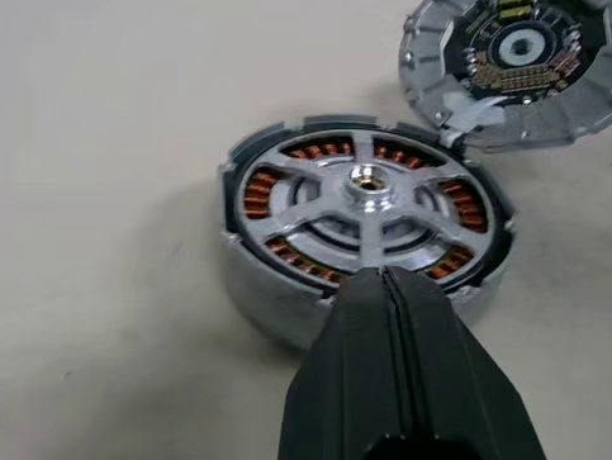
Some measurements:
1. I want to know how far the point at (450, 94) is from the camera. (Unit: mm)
185 mm
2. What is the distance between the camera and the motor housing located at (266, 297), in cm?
15.1 cm
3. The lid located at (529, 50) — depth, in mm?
175 mm
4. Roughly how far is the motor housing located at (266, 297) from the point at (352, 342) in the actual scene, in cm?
8.4 cm
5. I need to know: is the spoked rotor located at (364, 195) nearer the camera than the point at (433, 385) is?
no
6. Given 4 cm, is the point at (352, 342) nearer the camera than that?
no
